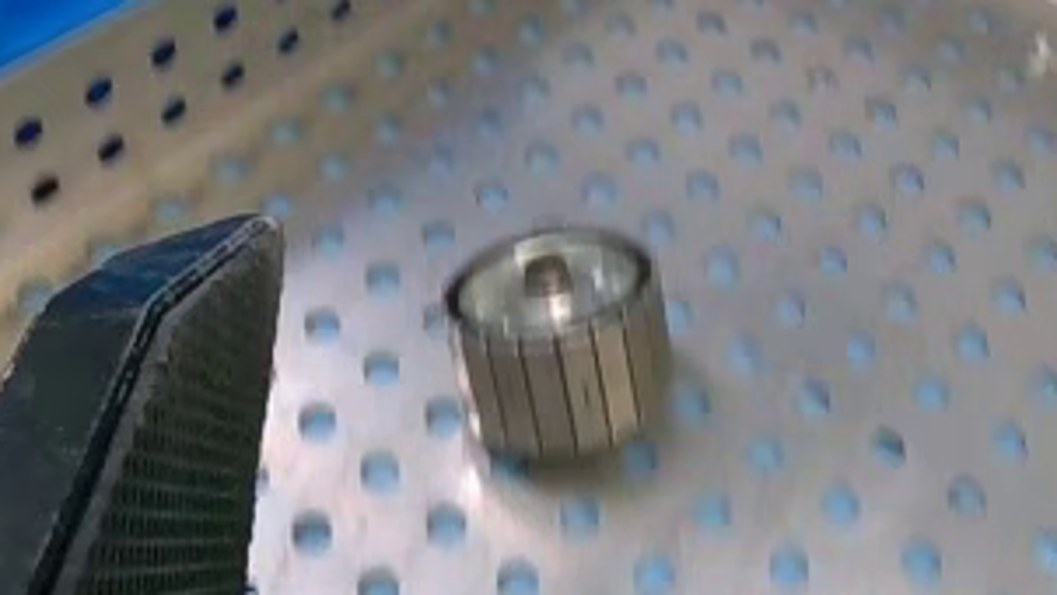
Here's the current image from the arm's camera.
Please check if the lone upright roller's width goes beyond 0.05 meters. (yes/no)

No

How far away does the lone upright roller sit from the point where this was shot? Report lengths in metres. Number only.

0.214

